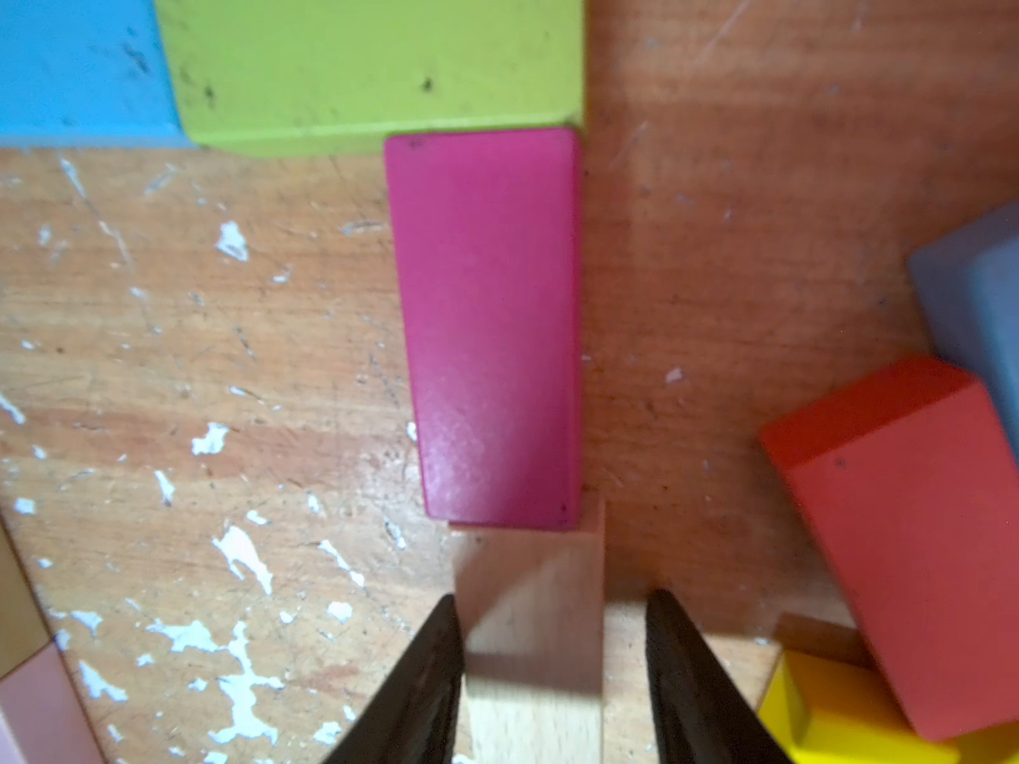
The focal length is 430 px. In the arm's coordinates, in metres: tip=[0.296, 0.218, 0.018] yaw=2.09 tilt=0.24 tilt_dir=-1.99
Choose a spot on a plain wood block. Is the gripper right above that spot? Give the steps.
Plain wood block: pixel (532, 635)
Going straight down, the gripper lands at: (560, 617)
Error right in the image ≈ -0.004 m
Error up in the image ≈ 0.005 m, ignoring height (the point only appears below the landing spot because of the viewpoint)
Image right, in the arm's axes = (cos(yaw), sin(yaw)) = (cos(2.09), sin(2.09)) = (-0.496, 0.868)
Image up, in the arm's axes = (-sin(yaw), cos(yaw)) = (-0.868, -0.496)
Move = error right · image right + error up · image up = -0.004 · (-0.496, 0.868) + 0.005 · (-0.868, -0.496) = (-0.002, -0.006) m
Target = tip + move = (0.296, 0.218) + (-0.002, -0.006) = (0.294, 0.212) m
Distance to move = √((-0.002)² + (-0.006)²) = 0.006 m
Lined up (within 0.02 m)? 0.006 < 0.02, so yes
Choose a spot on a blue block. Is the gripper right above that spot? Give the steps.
Blue block: pixel (57, 65)
Going straight down, the gripper lands at: (560, 617)
Error right in the image ≈ -0.077 m
Error up in the image ≈ 0.098 m
Image right, in the arm's axes = (cos(yaw), sin(yaw)) = (cos(2.09), sin(2.09)) = (-0.496, 0.868)
Image up, in the arm's axes = (-sin(yaw), cos(yaw)) = (-0.868, -0.496)
Move = error right · image right + error up · image up = -0.077 · (-0.496, 0.868) + 0.098 · (-0.868, -0.496) = (-0.047, -0.115) m
Target = tip + move = (0.296, 0.218) + (-0.047, -0.115) = (0.249, 0.103) m
Distance to move = √((-0.047)² + (-0.115)²) = 0.124 m
Lined up (within 0.02 m)? 0.124 ≥ 0.02, so no
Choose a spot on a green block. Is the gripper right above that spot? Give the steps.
Green block: pixel (369, 65)
Going straight down, the gripper lands at: (560, 617)
Error right in the image ≈ -0.026 m
Error up in the image ≈ 0.096 m
Image right, in the arm's axes = (cos(yaw), sin(yaw)) = (cos(2.09), sin(2.09)) = (-0.496, 0.868)
Image up, in the arm's axes = (-sin(yaw), cos(yaw)) = (-0.868, -0.496)
Move = error right · image right + error up · image up = -0.026 · (-0.496, 0.868) + 0.096 · (-0.868, -0.496) = (-0.070, -0.070) m
Target = tip + move = (0.296, 0.218) + (-0.070, -0.070) = (0.226, 0.148) m
Distance to move = √((-0.070)² + (-0.070)²) = 0.099 m
Lined up (within 0.02 m)? 0.099 ≥ 0.02, so no
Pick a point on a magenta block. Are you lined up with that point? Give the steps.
Magenta block: pixel (494, 330)
Going straight down, the gripper lands at: (560, 617)
Error right in the image ≈ -0.010 m
Error up in the image ≈ 0.062 m
Image right, in the arm's axes = (cos(yaw), sin(yaw)) = (cos(2.09), sin(2.09)) = (-0.496, 0.868)
Image up, in the arm's axes = (-sin(yaw), cos(yaw)) = (-0.868, -0.496)
Move = error right · image right + error up · image up = -0.010 · (-0.496, 0.868) + 0.062 · (-0.868, -0.496) = (-0.049, -0.039) m
Target = tip + move = (0.296, 0.218) + (-0.049, -0.039) = (0.247, 0.179) m
Distance to move = √((-0.049)² + (-0.039)²) = 0.063 m
Lined up (within 0.02 m)? 0.063 ≥ 0.02, so no
